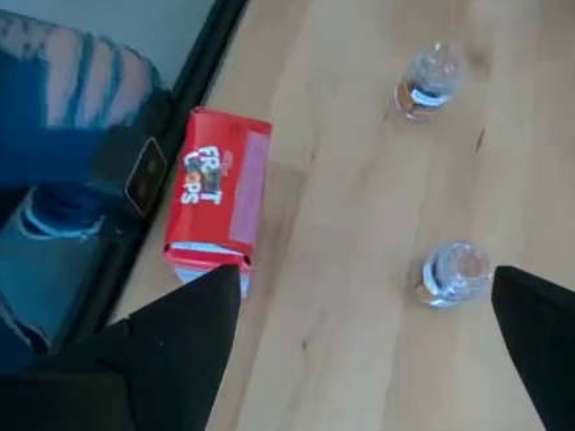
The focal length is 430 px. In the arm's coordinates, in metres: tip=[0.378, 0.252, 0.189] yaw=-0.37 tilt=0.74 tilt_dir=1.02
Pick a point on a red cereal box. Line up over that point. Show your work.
Red cereal box: at (217, 187)
Spot straight below the gripper: (296, 342)
Offset right in the image ≈ -0.050 m
Offset up in the image ≈ 0.056 m
Image right, in the arm's axes = (cos(yaw), sin(yaw)) = (cos(-0.37), sin(-0.37)) = (0.932, -0.362)
Image up, in the arm's axes = (-sin(yaw), cos(yaw)) = (0.362, 0.932)
Move = offset right × image right + offset up × image up = -0.050 × (0.932, -0.362) + 0.056 × (0.362, 0.932) = (-0.026, 0.070) m
New position = tip + move = (0.378, 0.252) + (-0.026, 0.070) = (0.352, 0.322) m
Distance to move = √((-0.026)² + 0.070²) = 0.075 m
Lined up to begin with (within 0.02 m)? 0.075 ≥ 0.02, so no
